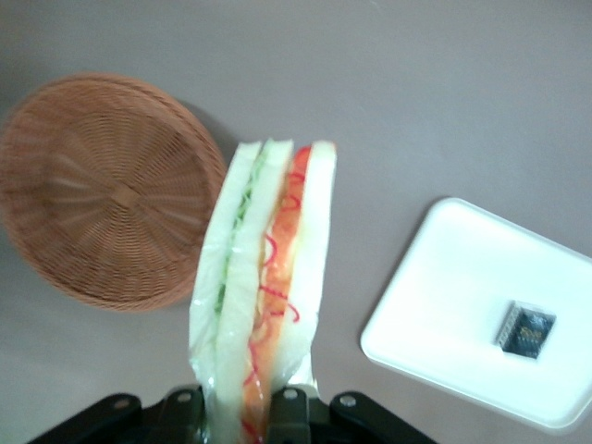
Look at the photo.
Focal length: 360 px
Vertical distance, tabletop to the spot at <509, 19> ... 0 inches
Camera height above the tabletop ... 19 inches
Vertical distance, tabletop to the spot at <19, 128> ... 2 inches
